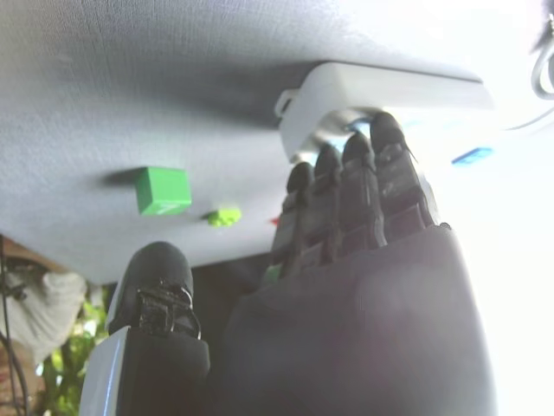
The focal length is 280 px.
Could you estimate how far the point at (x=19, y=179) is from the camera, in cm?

The point at (x=19, y=179) sits about 19.5 centimeters away.

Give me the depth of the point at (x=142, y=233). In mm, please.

The point at (x=142, y=233) sits about 406 millimeters away.

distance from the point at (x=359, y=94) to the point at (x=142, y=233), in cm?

That's roughly 36.5 centimeters.

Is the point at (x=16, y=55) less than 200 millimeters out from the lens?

yes

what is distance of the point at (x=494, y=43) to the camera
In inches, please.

That's 7.4 inches.

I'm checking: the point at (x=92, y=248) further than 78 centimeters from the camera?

no

